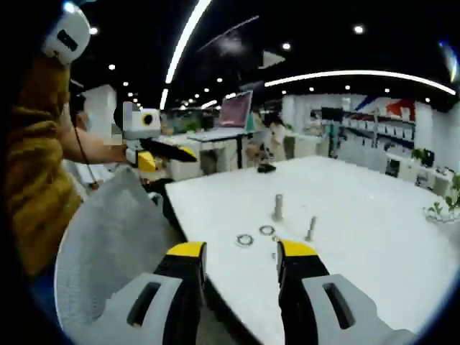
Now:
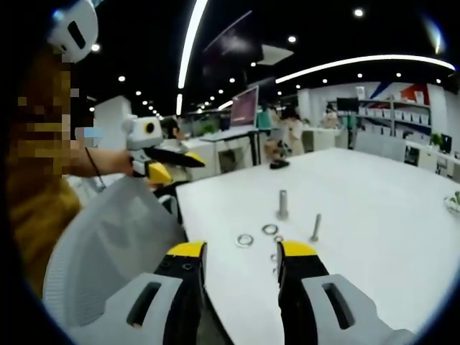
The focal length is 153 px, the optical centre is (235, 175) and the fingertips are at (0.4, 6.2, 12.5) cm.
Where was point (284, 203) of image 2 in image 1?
[279, 206]
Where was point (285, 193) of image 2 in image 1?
[281, 197]
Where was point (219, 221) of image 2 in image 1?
[213, 221]
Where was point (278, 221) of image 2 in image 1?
[273, 222]
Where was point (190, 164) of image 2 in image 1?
[184, 159]
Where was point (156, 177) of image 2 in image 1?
[143, 168]
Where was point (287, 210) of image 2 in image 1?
[281, 213]
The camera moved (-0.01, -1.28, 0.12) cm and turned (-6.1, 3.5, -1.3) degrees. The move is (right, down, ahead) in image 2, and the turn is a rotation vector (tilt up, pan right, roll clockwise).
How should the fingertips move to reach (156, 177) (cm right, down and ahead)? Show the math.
Same point in image 1: (143, 168)
Lens distortion: too large to triangulate
Depth ≈ 21.9 cm
Right of the camera ≈ -12.6 cm
Down from the camera ≈ 0.3 cm
From the fingertips = (right, down, depth) - fingertips = (-12.6, 0.3, 21.9) - (0.4, 6.2, 12.5) = (-13.0, -5.9, 9.4) cm
Is that point where the fingertips would close? no
